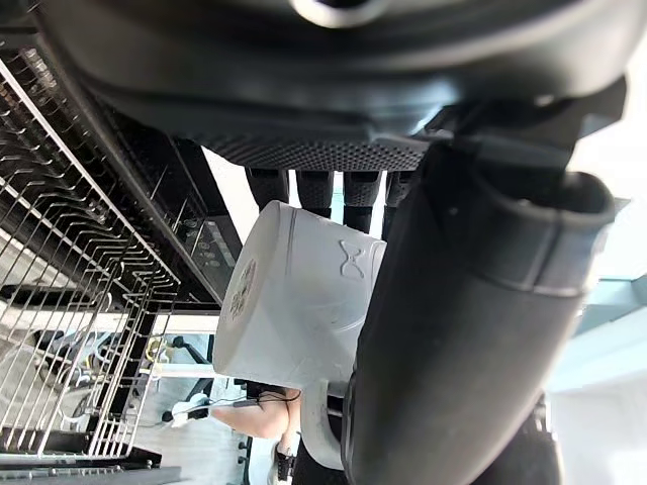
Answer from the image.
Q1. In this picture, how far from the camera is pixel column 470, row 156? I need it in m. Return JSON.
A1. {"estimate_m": 0.045}

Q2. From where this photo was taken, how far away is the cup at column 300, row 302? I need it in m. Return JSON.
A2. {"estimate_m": 0.100}

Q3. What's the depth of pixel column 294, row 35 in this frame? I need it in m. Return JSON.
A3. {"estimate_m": 0.038}

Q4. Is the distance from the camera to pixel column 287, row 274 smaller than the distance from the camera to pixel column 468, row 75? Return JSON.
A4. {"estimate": false}

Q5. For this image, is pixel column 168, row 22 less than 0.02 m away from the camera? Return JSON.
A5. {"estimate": false}

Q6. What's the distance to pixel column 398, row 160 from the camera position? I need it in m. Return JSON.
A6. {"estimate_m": 0.084}

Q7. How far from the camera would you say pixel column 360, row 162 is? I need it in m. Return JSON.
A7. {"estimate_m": 0.087}

